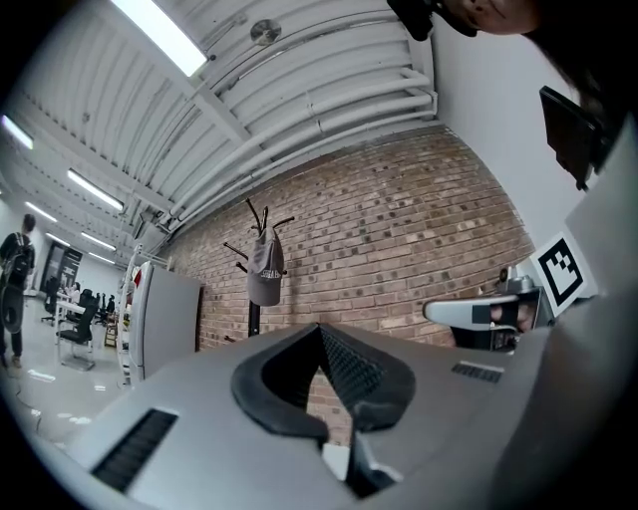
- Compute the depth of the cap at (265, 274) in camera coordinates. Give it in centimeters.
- Around 48.3 cm.
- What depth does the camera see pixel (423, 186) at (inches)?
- Around 33.4 in.
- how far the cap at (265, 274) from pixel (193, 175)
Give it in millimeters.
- Around 2375 mm.
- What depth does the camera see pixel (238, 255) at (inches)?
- Around 50.5 in.
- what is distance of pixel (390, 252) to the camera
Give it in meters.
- Around 0.797 m.
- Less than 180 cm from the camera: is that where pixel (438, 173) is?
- Yes.
